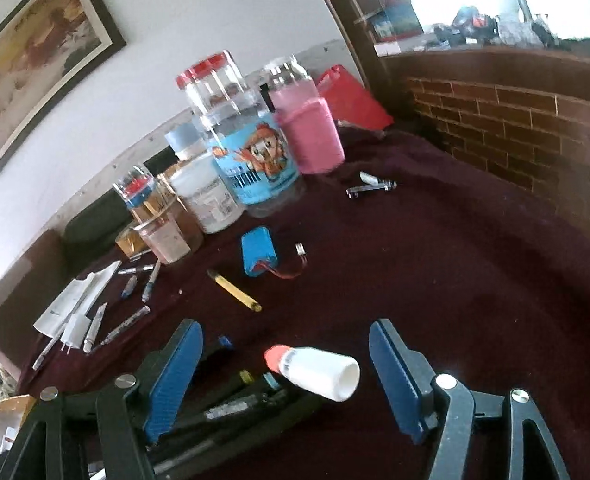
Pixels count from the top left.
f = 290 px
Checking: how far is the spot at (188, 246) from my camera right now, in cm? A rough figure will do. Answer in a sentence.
Looking through the camera, the spot at (188, 246) is about 41 cm away.
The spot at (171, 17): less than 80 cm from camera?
no
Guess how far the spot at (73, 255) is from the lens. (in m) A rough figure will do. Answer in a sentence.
From the lens, the spot at (73, 255) is about 1.37 m away.
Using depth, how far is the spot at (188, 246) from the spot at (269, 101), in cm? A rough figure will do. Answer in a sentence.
The actual distance between the spot at (188, 246) and the spot at (269, 101) is close to 25 cm.
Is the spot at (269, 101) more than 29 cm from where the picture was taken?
yes
